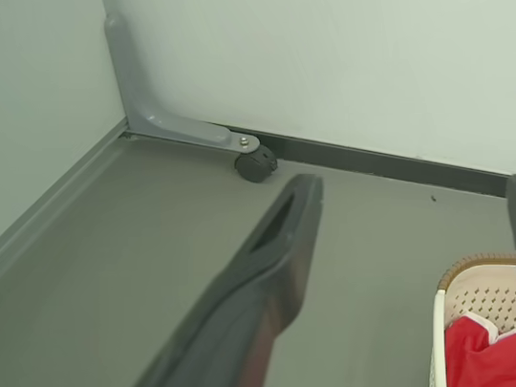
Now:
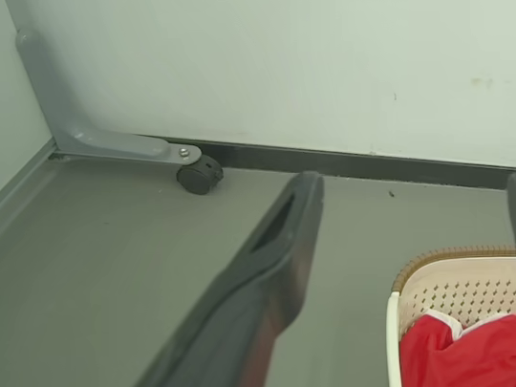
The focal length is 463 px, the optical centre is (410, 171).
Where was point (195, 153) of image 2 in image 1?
[254, 143]
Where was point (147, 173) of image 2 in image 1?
[206, 158]
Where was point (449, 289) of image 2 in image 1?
[489, 293]
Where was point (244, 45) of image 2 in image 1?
[310, 45]
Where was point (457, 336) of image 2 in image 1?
[493, 340]
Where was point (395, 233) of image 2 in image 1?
[435, 237]
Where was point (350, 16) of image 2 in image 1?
[413, 25]
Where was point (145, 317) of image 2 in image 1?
[199, 292]
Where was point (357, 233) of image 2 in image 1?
[400, 233]
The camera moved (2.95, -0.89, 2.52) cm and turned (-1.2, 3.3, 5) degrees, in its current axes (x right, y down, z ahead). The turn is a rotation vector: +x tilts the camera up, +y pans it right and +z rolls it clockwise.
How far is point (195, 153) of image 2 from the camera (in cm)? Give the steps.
Same point in image 1: (254, 143)
Lens distortion: small
Corrected for the turn = (254, 143) rotated by (1.2, -3.3, -5) degrees = (221, 148)
Disparity in x = 221 - 195 = 26 px
Pixels from centre = 221 - 410 = -189 px
Depth = (focal length × move right - pixels from centre × move ahead) / disparity = (463 × 2.95 - (-189) × 2.52) / 26 = (1365.85 - (-476.28)) / 26 = 1842.13 / 26 = 70.9 cm
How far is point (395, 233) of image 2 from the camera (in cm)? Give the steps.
Same point in image 1: (435, 237)
Lens distortion: small
Corrected for the turn = (435, 237) rotated by (1.2, -3.3, -5) degrees = (414, 226)
Disparity in x = 414 - 395 = 19 px
Pixels from centre = 414 - 410 = 4 px
Depth = (focal length × move right - pixels from centre × move ahead) / disparity = (463 × 2.95 - 4 × 2.52) / 19 = (1365.85 - 10.08) / 19 = 1355.77 / 19 = 71.4 cm
